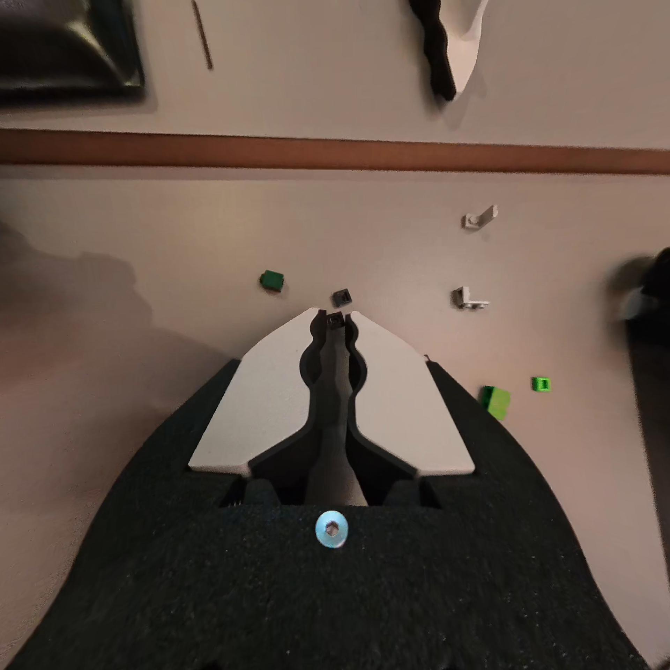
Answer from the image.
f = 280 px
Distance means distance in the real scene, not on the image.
What's the length of the vector from the point at (180,121) to the point at (325,407)?
The distance is about 15.7 cm.
Say the depth of the point at (180,121).
The point at (180,121) sits about 13.5 cm away.
i need the depth for the point at (181,402)
It's roughly 13.9 cm from the lens.
does the point at (166,62) sit closer to the lens than the point at (663,553) does
(yes/no)
Yes.
quick q: the point at (125,219) under 29 cm from the cam? (yes/no)
Yes.
Find the depth of the point at (122,211).
I'd estimate 14.6 cm.
